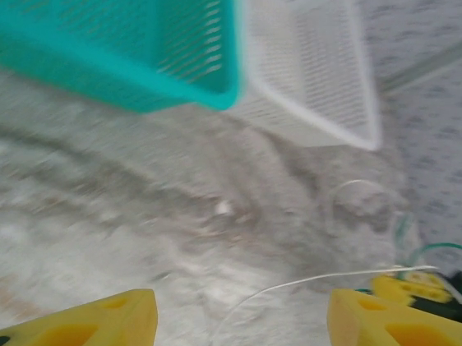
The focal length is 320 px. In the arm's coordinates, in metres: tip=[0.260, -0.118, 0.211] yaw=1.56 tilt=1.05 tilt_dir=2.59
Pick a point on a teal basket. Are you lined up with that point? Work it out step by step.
Teal basket: at (136, 49)
Spot straight below the gripper: (58, 314)
Gap right in the image ≈ 0.020 m
Gap up in the image ≈ 0.257 m
Image right, in the arm's axes = (cos(yaw), sin(yaw)) = (cos(1.56), sin(1.56)) = (0.011, 1.000)
Image up, in the arm's axes = (-sin(yaw), cos(yaw)) = (-1.000, 0.011)
Move = gap right × image right + gap up × image up = 0.020 × (0.011, 1.000) + 0.257 × (-1.000, 0.011) = (-0.257, 0.023) m
Target = tip + move = (0.260, -0.118) + (-0.257, 0.023) = (0.003, -0.095) m
Distance to move = √((-0.257)² + 0.023²) = 0.258 m
Lined up (within 0.02 m)? 0.258 ≥ 0.02, so no
